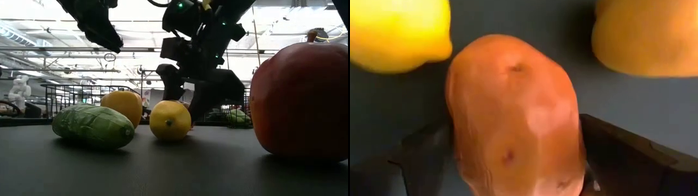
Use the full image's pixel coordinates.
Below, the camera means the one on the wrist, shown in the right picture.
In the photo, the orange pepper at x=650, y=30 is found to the right of the gripper.
